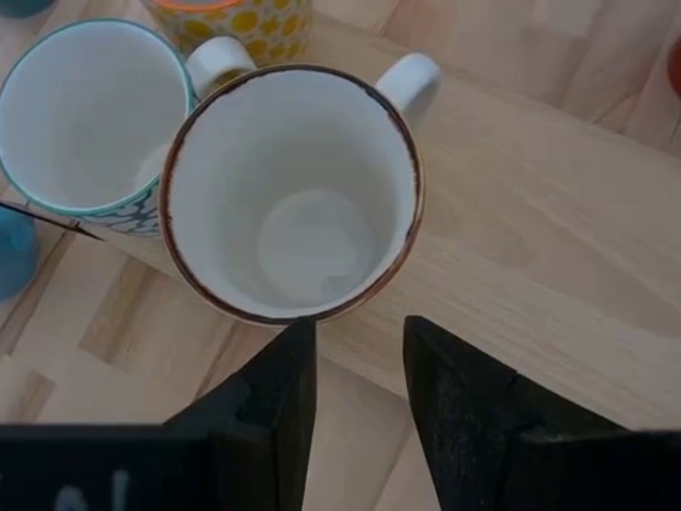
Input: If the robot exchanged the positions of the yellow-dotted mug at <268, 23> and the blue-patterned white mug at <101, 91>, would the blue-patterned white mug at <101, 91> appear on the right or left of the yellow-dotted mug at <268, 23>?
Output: right
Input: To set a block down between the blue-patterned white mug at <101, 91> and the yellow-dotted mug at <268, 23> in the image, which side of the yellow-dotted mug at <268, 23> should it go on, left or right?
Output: left
